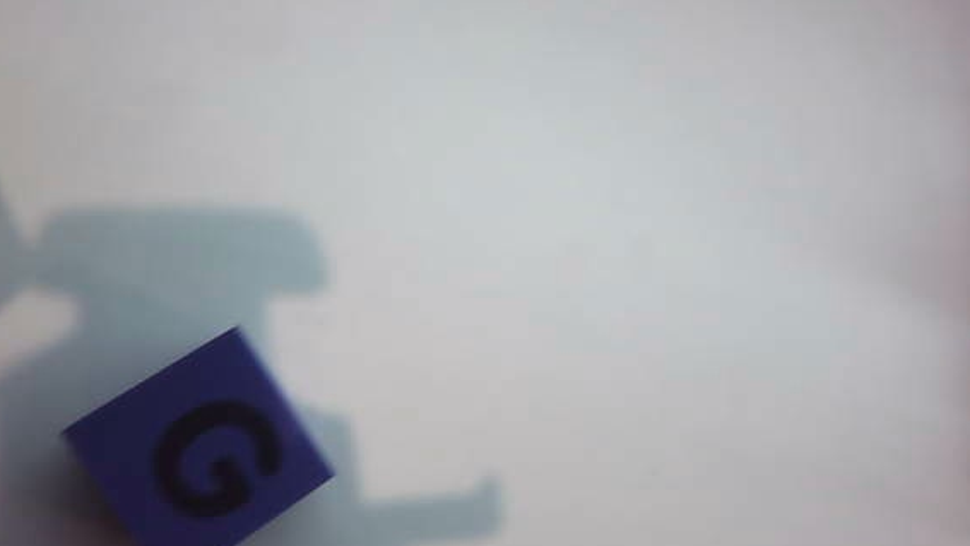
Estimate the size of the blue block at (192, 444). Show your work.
Physical span: about 4.9 cm
Edges: (149, 379), (251, 531)
Span in pixels = sqrt((251 - 149)^2 + (531 - 379)^2) = 183 px
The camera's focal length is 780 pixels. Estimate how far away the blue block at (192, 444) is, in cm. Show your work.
Distance from the camera = focal length * physical span / span in pixels = 780 * 4.9 / 183 = 20.9 cm
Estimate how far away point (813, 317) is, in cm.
34.6
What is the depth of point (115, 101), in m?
0.253
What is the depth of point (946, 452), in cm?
36.9
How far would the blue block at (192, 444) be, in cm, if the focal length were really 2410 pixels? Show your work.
Distance from the camera = focal length * physical span / span in pixels = 2410 * 4.9 / 183 = 64.5 cm
